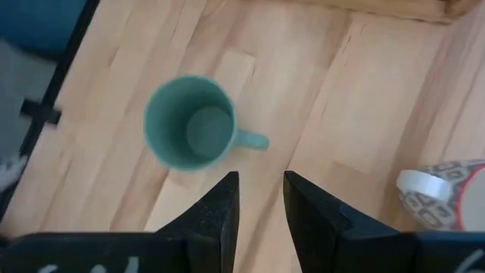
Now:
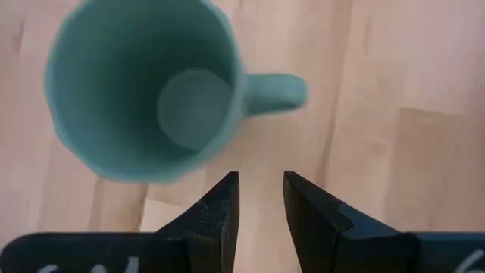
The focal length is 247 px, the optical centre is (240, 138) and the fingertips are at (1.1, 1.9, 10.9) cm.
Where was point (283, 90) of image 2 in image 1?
[254, 141]
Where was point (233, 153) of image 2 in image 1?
[226, 164]
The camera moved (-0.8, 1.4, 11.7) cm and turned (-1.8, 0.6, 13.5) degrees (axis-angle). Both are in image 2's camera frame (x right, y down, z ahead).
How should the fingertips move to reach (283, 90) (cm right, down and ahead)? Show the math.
In image 1: (254, 141)
Lens distortion: small
Corrected for the turn = (254, 141) rotated by (1.8, -0.6, -13.5) degrees = (251, 130)
Shift in y = 130 - 90 = 40 px
Pixels from centre = 130 - 138 = -8 px
Depth = (focal length * move down - pixels from centre * move ahead) / shift = (247 * 1.4 - (-8) * 11.7) / 40 = (345.8 - (-93.6)) / 40 = 439.4 / 40 = 11.0 cm
Right of the camera = (x - centre x) * depth / focal length = (283 - 240) * 11.0 / 247 = 1.9 cm
Down from the camera = (y - centre y) * depth / focal length = (90 - 138) * 11.0 / 247 = -2.1 cm
Offset = (right, down, depth) - fingertips = (1.9, -2.1, 11.0) - (1.1, 1.9, 10.9) = (0.8, -4.0, 0.1) cm
If I closed now, would that point be between the fingertips? no
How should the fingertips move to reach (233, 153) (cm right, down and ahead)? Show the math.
In image 1: (226, 164)
Lens distortion: small
Corrected for the turn = (226, 164) rotated by (1.8, -0.6, -13.5) degrees = (229, 159)
Shift in y = 159 - 153 = 6 px, too small to triangulate
Depth: about 19.1 cm
Right of the camera = (x - centre x) * depth / focal length = (233 - 240) * 19.1 / 247 = -0.5 cm
Down from the camera = (y - centre y) * depth / focal length = (153 - 138) * 19.1 / 247 = 1.2 cm
Offset = (right, down, depth) - fingertips = (-0.5, 1.2, 19.1) - (1.1, 1.9, 10.9) = (-1.6, -0.7, 8.2) cm
If I closed now, would that point be between the fingertips? no
